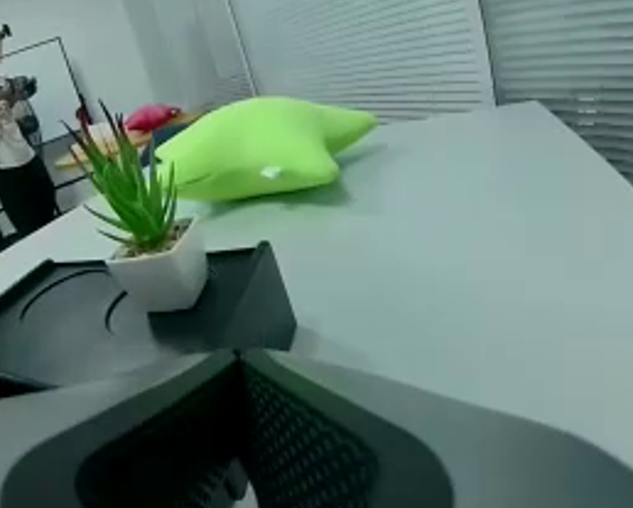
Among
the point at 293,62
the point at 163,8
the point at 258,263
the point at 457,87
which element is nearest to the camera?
the point at 258,263

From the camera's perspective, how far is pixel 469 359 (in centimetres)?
23.6

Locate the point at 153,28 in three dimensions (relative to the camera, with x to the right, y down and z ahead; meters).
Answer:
(-1.179, -1.647, 2.226)

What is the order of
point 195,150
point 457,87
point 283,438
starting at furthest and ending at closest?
point 457,87 > point 195,150 > point 283,438

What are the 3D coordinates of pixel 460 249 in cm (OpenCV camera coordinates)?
(12.9, -0.2, 33.5)

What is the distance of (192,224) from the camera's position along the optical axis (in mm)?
230

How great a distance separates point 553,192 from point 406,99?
64.2cm

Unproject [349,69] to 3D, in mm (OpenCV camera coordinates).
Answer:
(112, -533, 1010)

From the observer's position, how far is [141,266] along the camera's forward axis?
20.5 centimetres

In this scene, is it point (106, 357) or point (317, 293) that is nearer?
point (106, 357)

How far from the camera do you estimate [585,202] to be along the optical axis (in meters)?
0.336

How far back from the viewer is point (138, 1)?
222.8 centimetres

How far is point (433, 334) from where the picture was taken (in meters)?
0.261

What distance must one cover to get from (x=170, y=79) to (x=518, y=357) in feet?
9.307

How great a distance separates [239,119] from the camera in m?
0.502

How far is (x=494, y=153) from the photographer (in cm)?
49.2

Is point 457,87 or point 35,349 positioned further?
point 457,87

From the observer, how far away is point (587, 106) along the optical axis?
0.593m

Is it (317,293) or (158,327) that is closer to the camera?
(158,327)

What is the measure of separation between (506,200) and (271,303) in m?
0.281

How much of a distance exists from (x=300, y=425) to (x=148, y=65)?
11.416 feet

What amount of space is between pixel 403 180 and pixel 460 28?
465mm

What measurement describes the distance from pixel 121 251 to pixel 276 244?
0.225 m
